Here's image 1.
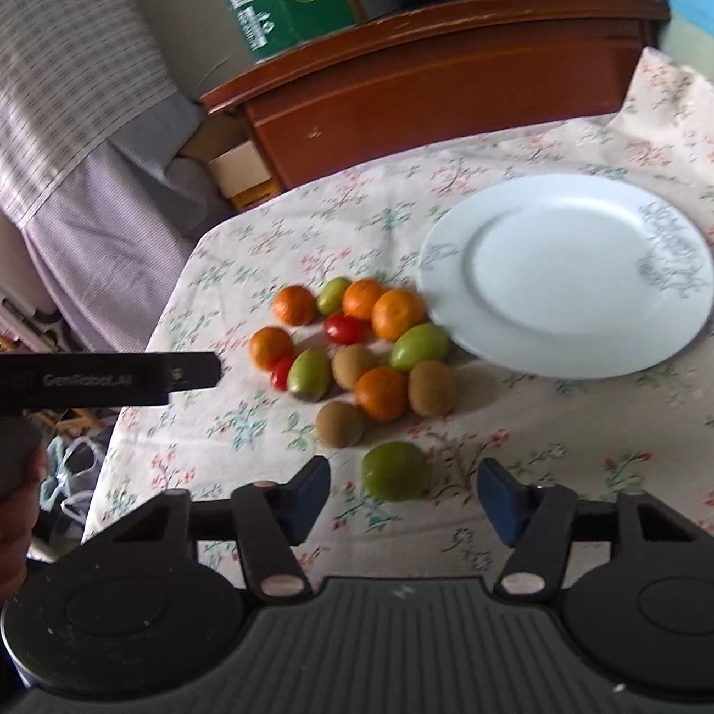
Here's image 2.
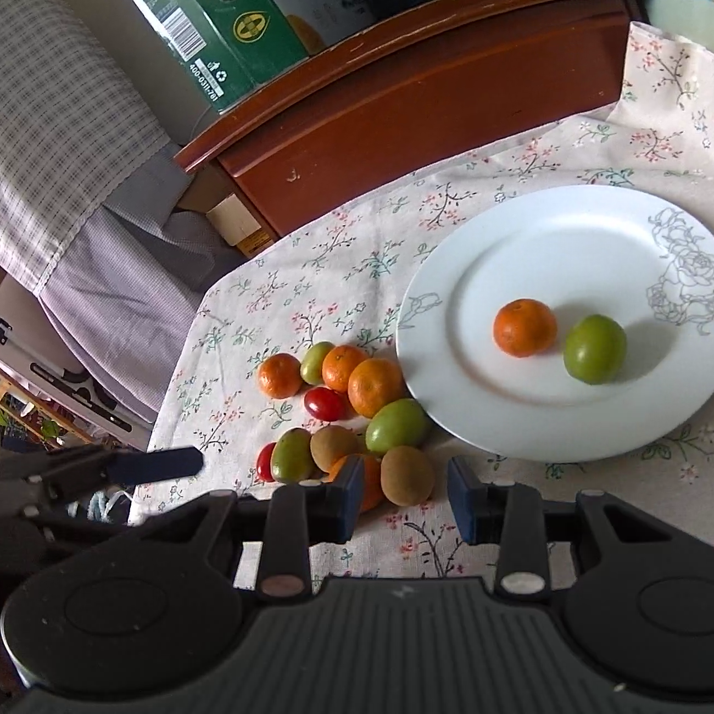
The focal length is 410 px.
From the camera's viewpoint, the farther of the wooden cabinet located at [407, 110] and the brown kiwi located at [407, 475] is the wooden cabinet.
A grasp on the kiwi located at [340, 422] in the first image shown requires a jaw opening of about 3 cm.
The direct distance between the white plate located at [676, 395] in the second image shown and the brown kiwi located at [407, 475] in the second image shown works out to 13 cm.
